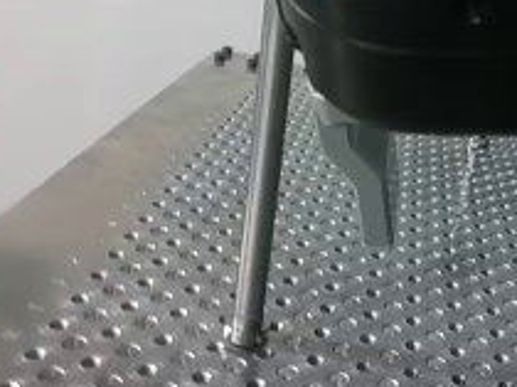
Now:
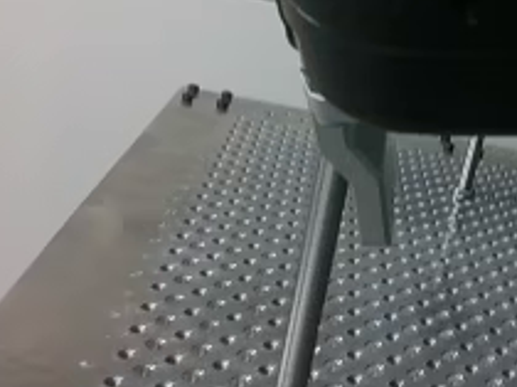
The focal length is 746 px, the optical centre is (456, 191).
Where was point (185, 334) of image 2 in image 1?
[176, 242]
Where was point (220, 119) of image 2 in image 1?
[248, 76]
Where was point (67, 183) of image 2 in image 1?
hidden
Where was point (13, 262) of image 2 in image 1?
hidden
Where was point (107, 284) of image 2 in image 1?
[110, 200]
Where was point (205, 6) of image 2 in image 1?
out of view
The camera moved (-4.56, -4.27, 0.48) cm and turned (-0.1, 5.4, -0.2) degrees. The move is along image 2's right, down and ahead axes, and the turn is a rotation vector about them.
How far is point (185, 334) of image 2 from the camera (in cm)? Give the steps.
Match in image 1: (176, 242)
Lens distortion: small
Corrected for the turn = (176, 242) rotated by (0.1, -5.4, 0.2) degrees = (92, 242)
Shift in x = 92 − 185 = -93 px
Pixels from centre = 92 − 456 = -364 px
Depth = (focal length × move right − pixels from centre × move ahead) ÷ shift = (746 × (-4.56) − (-364) × 0.48) ÷ (-93) = (-3401.76 − (-174.72)) ÷ (-93) = -3227.04 ÷ (-93) = 34.7 cm
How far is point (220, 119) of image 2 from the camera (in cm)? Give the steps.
Match in image 1: (248, 76)
Lens distortion: small
Corrected for the turn = (248, 76) rotated by (0.1, -5.4, 0.2) degrees = (170, 70)
Shift in x = 170 − 220 = -50 px
Pixels from centre = 170 − 456 = -286 px
Depth = (focal length × move right − pixels from centre × move ahead) ÷ shift = (746 × (-4.56) − (-286) × 0.48) ÷ (-50) = (-3401.76 − (-137.28)) ÷ (-50) = -3264.48 ÷ (-50) = 65.3 cm
